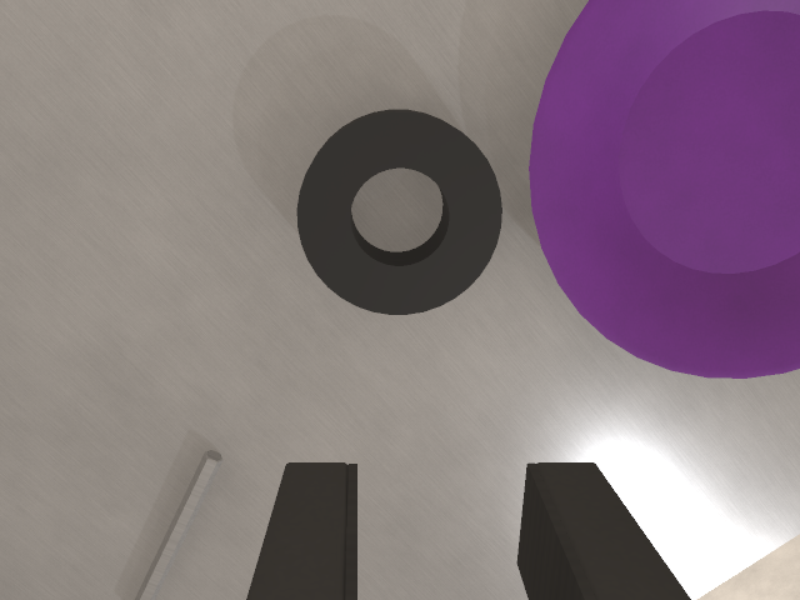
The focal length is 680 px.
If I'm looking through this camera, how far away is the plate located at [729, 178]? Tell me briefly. That's 23.4 centimeters.
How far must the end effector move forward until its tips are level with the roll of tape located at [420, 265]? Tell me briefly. Estimated 14.8 centimeters.
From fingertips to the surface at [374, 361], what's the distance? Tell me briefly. Roughly 17.6 centimeters.
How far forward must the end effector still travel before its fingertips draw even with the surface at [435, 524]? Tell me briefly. Around 16.6 centimeters forward.
